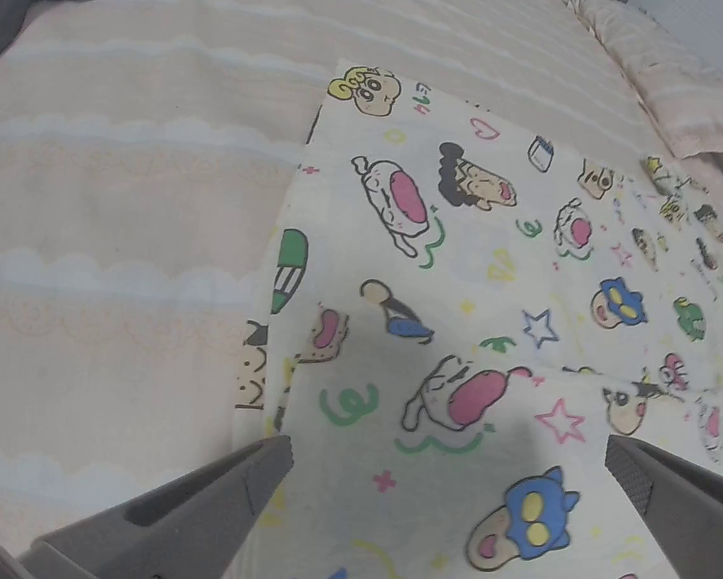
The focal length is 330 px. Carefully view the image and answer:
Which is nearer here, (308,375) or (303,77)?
(308,375)

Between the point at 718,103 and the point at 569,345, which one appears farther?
the point at 718,103

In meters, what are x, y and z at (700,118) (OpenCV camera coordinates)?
(0.625, -0.339, 0.371)

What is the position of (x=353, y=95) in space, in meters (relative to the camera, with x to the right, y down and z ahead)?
(-0.010, -0.116, 0.186)

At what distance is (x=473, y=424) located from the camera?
128mm

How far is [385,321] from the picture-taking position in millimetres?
138

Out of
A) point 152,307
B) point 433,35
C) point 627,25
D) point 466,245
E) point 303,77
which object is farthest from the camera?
point 627,25

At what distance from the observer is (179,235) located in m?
0.138

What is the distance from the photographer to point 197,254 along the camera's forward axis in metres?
0.138

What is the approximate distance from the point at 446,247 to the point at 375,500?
0.395 ft

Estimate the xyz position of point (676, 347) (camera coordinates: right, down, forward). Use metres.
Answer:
(0.244, 0.049, 0.184)

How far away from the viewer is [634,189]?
0.255 m

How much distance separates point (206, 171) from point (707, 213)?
1.817 feet

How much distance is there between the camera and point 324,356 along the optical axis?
0.415 feet

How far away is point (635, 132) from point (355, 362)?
525 mm

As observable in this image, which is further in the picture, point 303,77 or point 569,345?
point 303,77

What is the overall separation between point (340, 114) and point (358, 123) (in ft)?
0.037

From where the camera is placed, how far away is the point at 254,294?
0.137 meters

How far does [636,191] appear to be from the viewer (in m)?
0.256

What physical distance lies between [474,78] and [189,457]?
0.328 metres

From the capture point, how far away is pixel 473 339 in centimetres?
14.8

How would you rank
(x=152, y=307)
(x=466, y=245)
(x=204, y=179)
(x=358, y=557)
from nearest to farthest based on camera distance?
(x=358, y=557) → (x=152, y=307) → (x=204, y=179) → (x=466, y=245)
